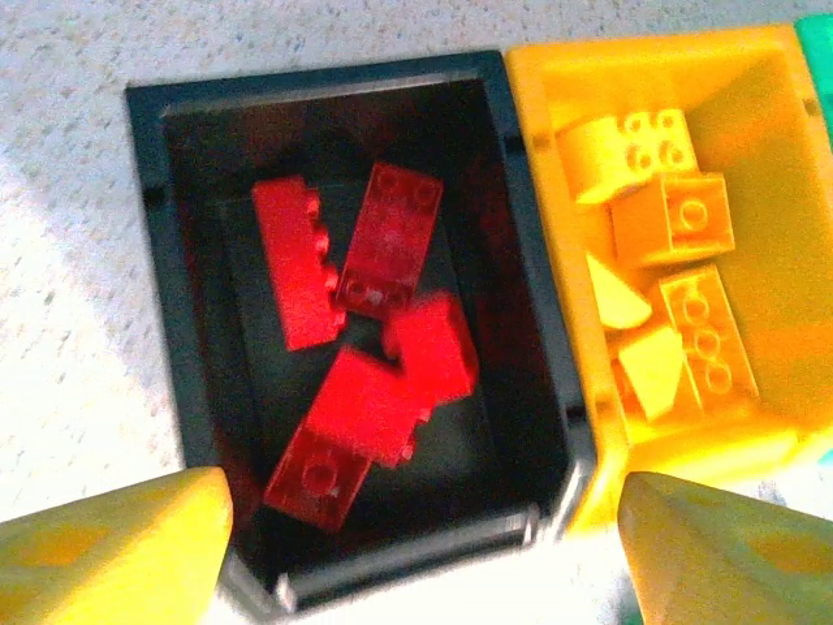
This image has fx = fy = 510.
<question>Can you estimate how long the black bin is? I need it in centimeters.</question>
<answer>17.7</answer>
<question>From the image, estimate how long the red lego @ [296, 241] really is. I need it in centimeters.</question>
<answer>6.6</answer>
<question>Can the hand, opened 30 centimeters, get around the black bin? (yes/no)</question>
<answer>Yes</answer>
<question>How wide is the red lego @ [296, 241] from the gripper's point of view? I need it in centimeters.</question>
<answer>2.1</answer>
